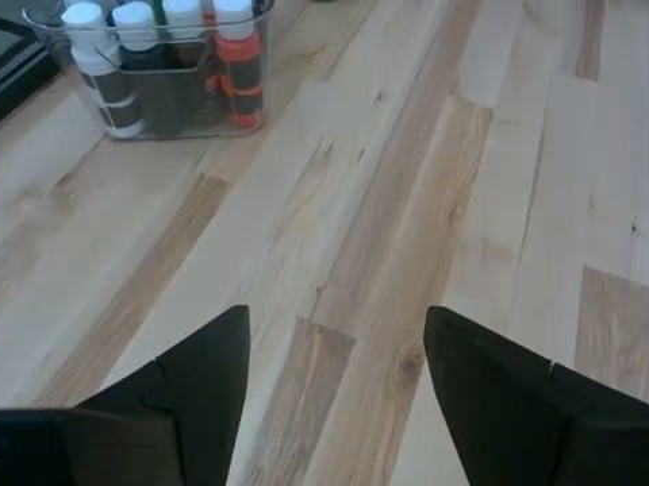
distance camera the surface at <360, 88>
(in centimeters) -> About 41.7 centimeters.
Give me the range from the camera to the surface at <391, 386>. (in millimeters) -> About 262 millimeters.
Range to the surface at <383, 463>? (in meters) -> About 0.239 meters.
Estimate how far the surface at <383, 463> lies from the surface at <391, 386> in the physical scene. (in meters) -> About 0.043 meters.
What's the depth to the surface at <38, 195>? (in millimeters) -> About 330 millimeters.
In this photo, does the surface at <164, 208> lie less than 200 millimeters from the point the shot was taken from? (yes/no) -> No.
